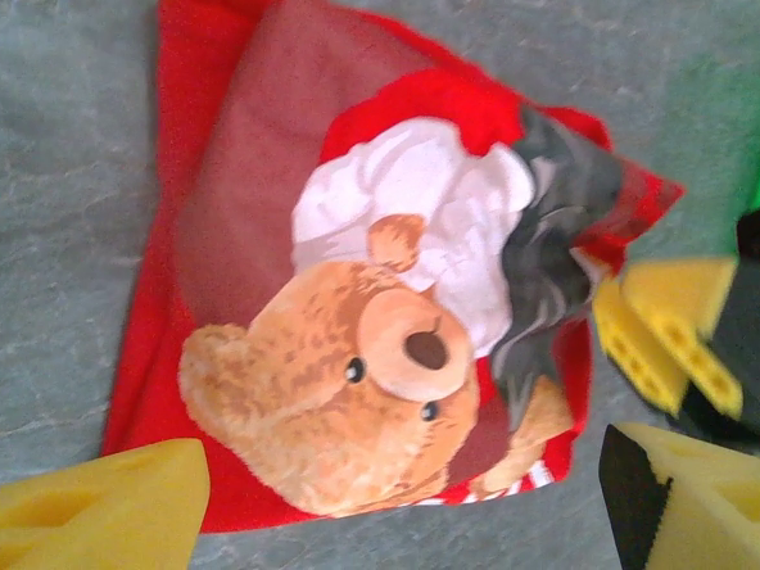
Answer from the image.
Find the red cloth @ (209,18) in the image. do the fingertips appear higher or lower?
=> lower
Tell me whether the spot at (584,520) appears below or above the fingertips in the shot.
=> below
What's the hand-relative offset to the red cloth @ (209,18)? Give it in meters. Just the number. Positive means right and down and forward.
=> -0.064, -0.073, 0.114
